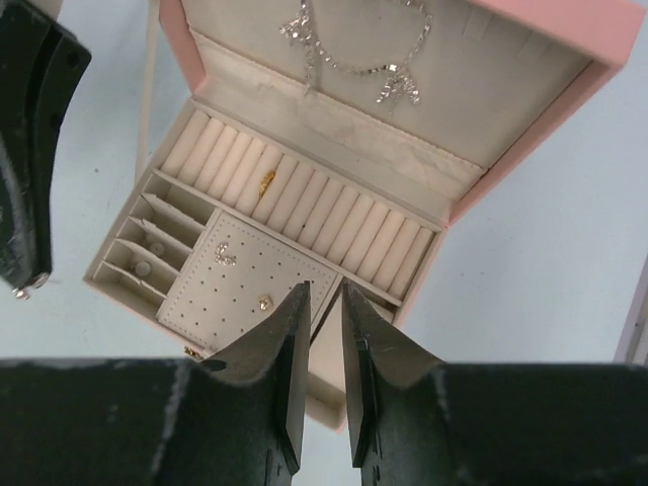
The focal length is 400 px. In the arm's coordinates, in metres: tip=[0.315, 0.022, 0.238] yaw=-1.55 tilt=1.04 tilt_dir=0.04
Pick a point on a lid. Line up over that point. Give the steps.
Lid: pixel (491, 70)
Going straight down, the gripper lands at: (335, 297)
Error right in the image ≈ 0.074 m
Error up in the image ≈ 0.097 m
Image right, in the arm's axes = (cos(yaw), sin(yaw)) = (cos(-1.55), sin(-1.55)) = (0.021, -1.000)
Image up, in the arm's axes = (-sin(yaw), cos(yaw)) = (1.000, 0.021)
Move = error right * image right + error up * image up = 0.074 * (0.021, -1.000) + 0.097 * (1.000, 0.021) = (0.099, -0.072) m
Goal = tip + move = (0.315, 0.022) + (0.099, -0.072) = (0.414, -0.050) m
Length of the move = sqrt(0.099^2 + (-0.072)^2) = 0.122 m
Lined up before the move (within 0.02 m)? 0.122 >= 0.02, so no
